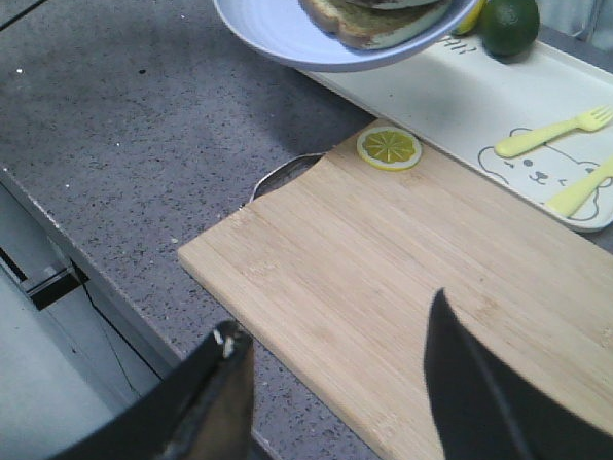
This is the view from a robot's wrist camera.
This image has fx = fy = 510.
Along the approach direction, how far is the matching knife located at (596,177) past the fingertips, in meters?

0.359 meters ahead.

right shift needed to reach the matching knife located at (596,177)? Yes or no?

yes

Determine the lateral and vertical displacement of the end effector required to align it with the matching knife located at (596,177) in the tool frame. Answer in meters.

It's 0.244 meters right and 0.062 meters down.

